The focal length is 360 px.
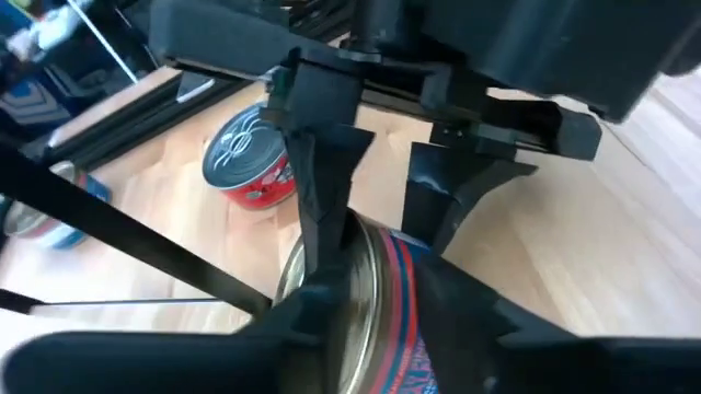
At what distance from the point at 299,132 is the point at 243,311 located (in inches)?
3.76

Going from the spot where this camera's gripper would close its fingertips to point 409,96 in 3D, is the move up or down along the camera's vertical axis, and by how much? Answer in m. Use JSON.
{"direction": "up", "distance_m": 0.054}

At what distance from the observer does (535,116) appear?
0.429 ft

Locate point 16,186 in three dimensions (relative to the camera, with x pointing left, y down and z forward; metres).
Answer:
(0.090, -0.004, 0.093)

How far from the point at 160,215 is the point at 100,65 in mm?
2306

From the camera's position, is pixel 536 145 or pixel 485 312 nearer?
pixel 485 312

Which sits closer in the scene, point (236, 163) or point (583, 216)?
point (583, 216)

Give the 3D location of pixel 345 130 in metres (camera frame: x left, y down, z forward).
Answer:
(0.003, -0.022, 0.113)

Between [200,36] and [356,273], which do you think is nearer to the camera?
[200,36]

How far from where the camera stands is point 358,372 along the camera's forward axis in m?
0.10

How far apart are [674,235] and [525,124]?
0.278 ft

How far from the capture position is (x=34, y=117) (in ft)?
8.79

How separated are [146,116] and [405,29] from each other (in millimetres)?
401

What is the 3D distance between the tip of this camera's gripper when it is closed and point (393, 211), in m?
0.11

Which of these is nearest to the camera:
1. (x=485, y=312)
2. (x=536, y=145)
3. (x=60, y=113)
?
(x=485, y=312)

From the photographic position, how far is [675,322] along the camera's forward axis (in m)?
0.13

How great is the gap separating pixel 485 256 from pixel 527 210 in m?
0.03

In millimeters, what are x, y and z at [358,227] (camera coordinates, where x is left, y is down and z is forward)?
(-2, 10, 128)

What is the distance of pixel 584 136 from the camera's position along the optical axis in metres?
0.14

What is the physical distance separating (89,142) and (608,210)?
0.53 meters

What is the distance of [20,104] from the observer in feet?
8.54

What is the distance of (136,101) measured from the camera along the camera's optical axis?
1.420 feet

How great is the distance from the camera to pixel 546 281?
15.9 cm

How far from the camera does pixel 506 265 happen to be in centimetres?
17.0

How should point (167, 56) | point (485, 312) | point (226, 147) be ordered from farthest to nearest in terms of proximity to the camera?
1. point (226, 147)
2. point (167, 56)
3. point (485, 312)

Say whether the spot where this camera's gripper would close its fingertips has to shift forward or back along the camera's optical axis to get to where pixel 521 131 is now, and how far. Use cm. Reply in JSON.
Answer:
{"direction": "forward", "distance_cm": 2.1}

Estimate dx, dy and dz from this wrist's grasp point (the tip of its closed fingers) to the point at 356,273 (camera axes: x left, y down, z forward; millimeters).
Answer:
(9, 5, 7)
